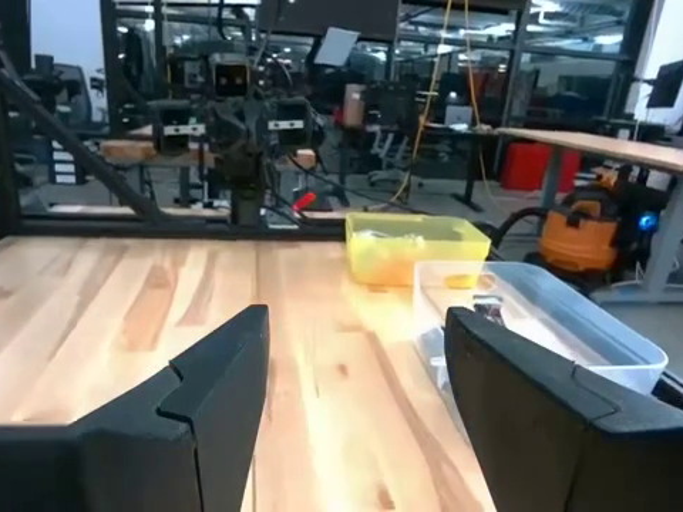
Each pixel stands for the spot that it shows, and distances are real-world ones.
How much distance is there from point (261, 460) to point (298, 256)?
0.406 metres

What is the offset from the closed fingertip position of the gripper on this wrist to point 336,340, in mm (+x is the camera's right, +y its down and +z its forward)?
(-12, 68, 363)

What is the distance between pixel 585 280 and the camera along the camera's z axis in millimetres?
2978

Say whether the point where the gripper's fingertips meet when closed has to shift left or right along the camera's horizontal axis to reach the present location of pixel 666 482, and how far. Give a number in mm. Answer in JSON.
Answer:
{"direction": "right", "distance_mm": 28}

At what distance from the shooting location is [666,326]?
249.9 cm

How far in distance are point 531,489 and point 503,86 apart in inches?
210.98

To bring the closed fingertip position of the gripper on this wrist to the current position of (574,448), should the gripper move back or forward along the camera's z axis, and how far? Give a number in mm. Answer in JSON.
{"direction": "back", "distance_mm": 45}

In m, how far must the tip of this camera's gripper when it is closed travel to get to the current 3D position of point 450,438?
0.280

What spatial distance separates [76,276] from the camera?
1.847 ft

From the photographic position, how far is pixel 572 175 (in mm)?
4704

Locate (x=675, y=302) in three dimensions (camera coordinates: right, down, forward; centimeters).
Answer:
(198.8, 27.6, 280.8)

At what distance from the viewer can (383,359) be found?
17.63 inches

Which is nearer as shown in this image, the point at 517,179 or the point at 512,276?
the point at 512,276

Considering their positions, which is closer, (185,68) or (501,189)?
(185,68)

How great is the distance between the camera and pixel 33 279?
1.784ft

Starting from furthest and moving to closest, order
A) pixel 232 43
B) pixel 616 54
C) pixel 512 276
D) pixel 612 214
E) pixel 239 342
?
pixel 616 54, pixel 612 214, pixel 232 43, pixel 512 276, pixel 239 342

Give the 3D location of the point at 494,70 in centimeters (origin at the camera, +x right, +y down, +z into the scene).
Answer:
(157.0, -190.9, 478.7)

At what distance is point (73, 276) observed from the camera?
562 millimetres

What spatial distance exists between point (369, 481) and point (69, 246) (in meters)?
0.567

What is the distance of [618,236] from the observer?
2.966 m

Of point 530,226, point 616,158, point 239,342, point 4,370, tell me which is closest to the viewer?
point 239,342

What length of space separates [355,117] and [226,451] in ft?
14.107

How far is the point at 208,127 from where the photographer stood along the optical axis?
538 mm

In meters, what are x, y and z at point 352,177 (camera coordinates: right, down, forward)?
(0.103, -0.784, 4.607)

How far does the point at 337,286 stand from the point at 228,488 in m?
0.529

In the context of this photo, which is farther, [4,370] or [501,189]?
[501,189]

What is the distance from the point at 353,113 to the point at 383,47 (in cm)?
80.6
